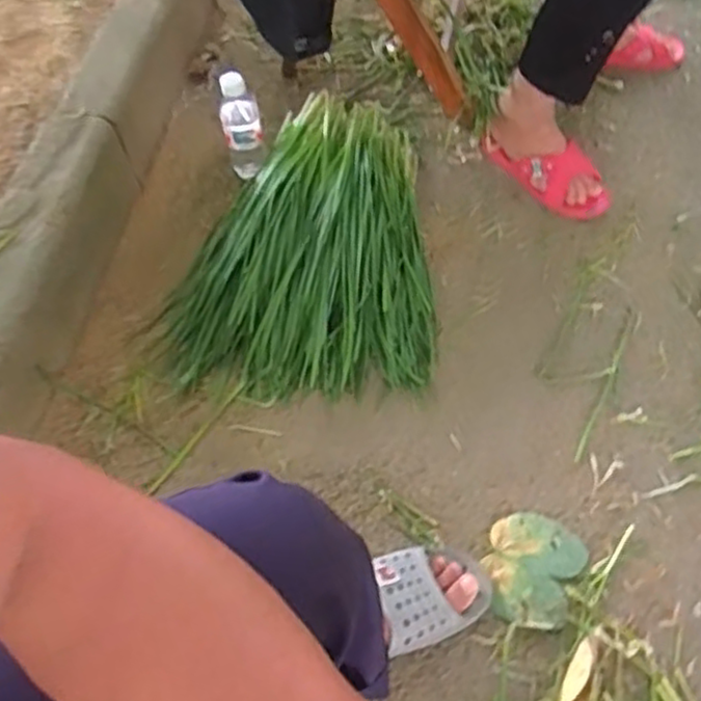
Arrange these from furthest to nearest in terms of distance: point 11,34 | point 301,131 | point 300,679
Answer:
point 11,34 → point 301,131 → point 300,679

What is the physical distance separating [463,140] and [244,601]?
3.370ft

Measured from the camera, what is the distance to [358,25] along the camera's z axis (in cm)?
134.2

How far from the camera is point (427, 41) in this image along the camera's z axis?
3.755 feet

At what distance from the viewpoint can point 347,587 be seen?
1.234 feet

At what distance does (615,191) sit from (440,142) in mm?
293

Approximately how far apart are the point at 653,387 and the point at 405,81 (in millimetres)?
689

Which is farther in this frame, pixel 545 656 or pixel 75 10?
pixel 75 10

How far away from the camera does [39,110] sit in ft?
3.609

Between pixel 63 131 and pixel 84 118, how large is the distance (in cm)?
3.4

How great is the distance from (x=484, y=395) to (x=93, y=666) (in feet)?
2.340

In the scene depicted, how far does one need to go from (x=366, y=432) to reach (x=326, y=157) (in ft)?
1.340

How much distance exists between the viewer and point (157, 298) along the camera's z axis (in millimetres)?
1051

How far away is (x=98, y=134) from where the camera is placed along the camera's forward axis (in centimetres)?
102.8

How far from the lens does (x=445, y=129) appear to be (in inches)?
47.29

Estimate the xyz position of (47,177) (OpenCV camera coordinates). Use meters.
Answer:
(-0.391, -0.226, 0.987)

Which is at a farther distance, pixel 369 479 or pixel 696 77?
pixel 696 77

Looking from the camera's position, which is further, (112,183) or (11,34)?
(11,34)

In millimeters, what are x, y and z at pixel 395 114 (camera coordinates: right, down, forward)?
(78, -404, 1246)

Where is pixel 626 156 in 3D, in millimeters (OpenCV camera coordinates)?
(452, -318, 1158)

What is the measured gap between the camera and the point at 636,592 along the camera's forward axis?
788mm

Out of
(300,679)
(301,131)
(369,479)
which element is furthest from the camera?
(301,131)

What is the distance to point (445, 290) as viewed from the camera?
1036 mm
